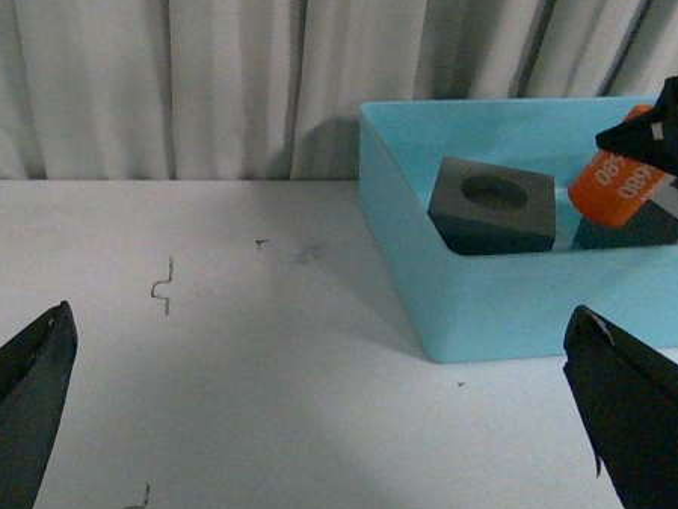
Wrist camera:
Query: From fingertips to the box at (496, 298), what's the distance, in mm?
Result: 326 millimeters
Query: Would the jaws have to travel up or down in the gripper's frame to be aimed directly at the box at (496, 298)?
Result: down
